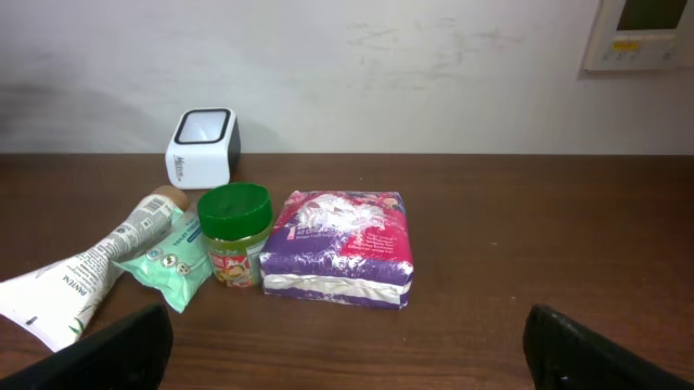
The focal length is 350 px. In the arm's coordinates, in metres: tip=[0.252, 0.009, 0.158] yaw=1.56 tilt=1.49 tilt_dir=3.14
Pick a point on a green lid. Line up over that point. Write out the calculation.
Green lid: pixel (234, 209)
Where the gripper would land: below the picture
Offset right in the picture: about -0.100 m
Offset up in the picture: about 0.197 m
Picture right, in the arm's axes = (cos(yaw), sin(yaw)) = (cos(1.56), sin(1.56)) = (0.011, 1.000)
Picture up, in the arm's axes = (-sin(yaw), cos(yaw)) = (-1.000, 0.011)
Move = offset right * picture right + offset up * picture up = -0.100 * (0.011, 1.000) + 0.197 * (-1.000, 0.011) = (-0.198, -0.098) m
New position = tip + move = (0.252, 0.009) + (-0.198, -0.098) = (0.054, -0.089) m
Distance to move = sqrt((-0.198)^2 + (-0.098)^2) = 0.221 m
Lined up before moving (within 0.02 m)? 0.221 >= 0.02, so no
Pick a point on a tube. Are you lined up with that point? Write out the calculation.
Tube: pixel (51, 297)
Where the gripper would land: below the picture
Offset right in the picture: about -0.237 m
Offset up in the picture: about 0.134 m
Picture right, in the arm's axes = (cos(yaw), sin(yaw)) = (cos(1.56), sin(1.56)) = (0.011, 1.000)
Picture up, in the arm's axes = (-sin(yaw), cos(yaw)) = (-1.000, 0.011)
Move = offset right * picture right + offset up * picture up = -0.237 * (0.011, 1.000) + 0.134 * (-1.000, 0.011) = (-0.137, -0.236) m
New position = tip + move = (0.252, 0.009) + (-0.137, -0.236) = (0.115, -0.227) m
Distance to move = sqrt((-0.137)^2 + (-0.236)^2) = 0.273 m
Lined up (within 0.02 m)? 0.273 >= 0.02, so no
